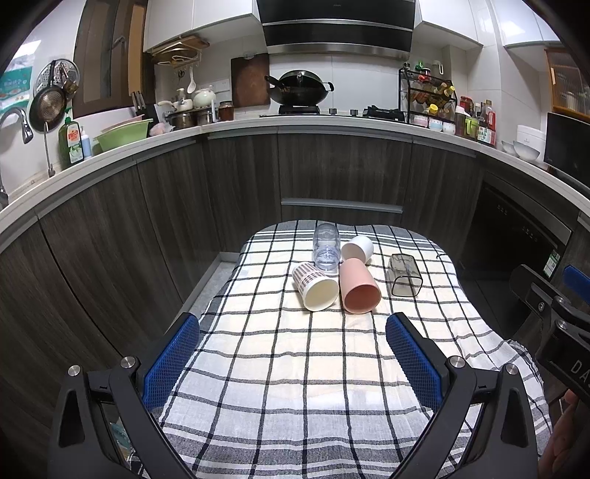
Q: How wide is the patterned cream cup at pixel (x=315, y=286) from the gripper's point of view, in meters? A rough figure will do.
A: 0.07 meters
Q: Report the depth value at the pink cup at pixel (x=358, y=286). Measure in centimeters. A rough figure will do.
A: 39 centimeters
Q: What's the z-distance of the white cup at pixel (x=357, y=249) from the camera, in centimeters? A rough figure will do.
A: 51 centimeters
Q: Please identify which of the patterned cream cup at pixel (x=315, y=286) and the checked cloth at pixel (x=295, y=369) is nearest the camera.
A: the checked cloth
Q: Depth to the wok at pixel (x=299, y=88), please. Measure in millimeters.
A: 899 millimeters
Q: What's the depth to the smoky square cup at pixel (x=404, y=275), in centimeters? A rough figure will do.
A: 43 centimeters
